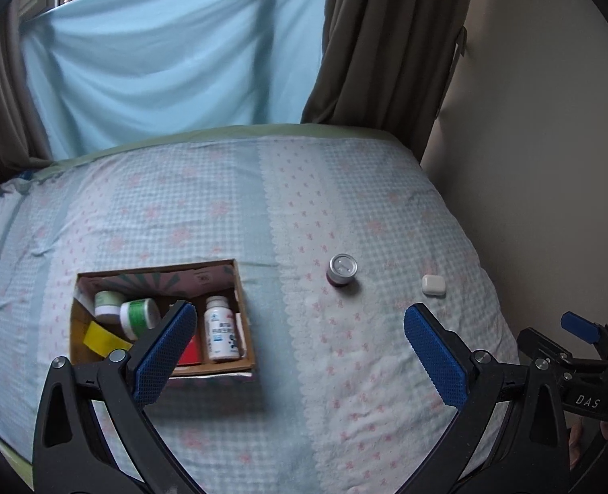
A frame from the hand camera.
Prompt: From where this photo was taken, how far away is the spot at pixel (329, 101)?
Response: 710 millimetres

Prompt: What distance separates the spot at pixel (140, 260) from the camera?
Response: 427 millimetres

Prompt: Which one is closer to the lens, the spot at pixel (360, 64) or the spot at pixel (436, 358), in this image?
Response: the spot at pixel (436, 358)

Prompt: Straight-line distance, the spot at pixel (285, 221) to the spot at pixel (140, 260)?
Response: 320 millimetres

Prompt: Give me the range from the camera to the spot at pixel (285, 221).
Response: 519 millimetres

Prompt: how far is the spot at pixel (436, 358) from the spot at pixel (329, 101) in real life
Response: 819 millimetres

